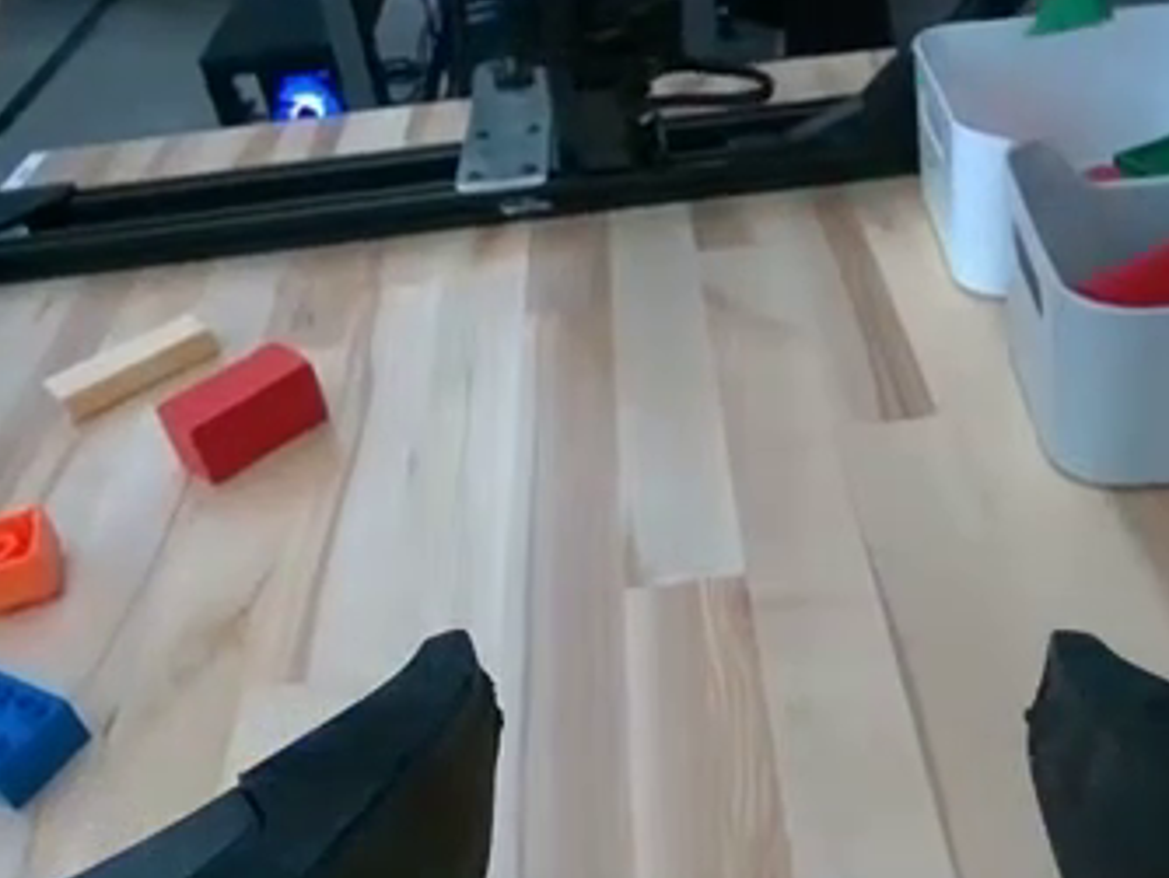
Q: Looking from the camera, should the label 'the green block @ <1076, 5> is on the left of the red block @ <250, 407>' be rejected?
A: yes
Q: If the green block @ <1076, 5> tows the red block @ <250, 407> behind it, which way is the pair heading in the image, left or right?
A: right
